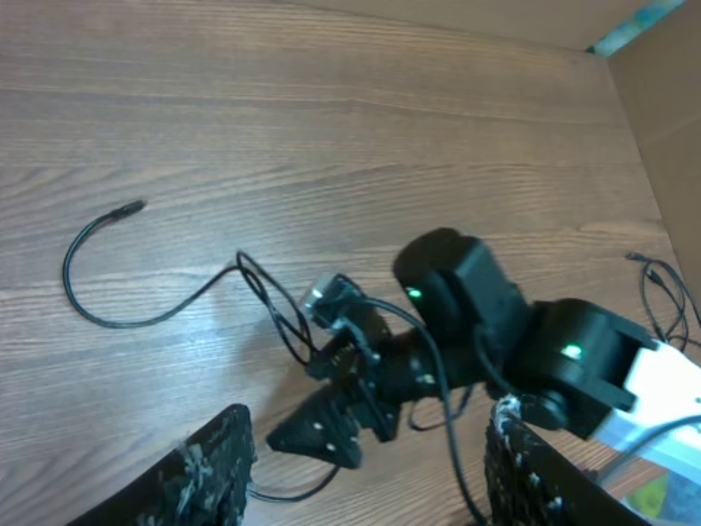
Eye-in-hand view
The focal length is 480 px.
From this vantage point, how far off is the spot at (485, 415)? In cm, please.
63.6

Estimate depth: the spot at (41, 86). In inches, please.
20.7

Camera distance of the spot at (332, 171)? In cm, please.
64.2

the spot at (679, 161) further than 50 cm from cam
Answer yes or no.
yes

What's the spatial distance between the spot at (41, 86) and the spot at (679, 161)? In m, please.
1.047

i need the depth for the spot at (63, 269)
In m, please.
0.484

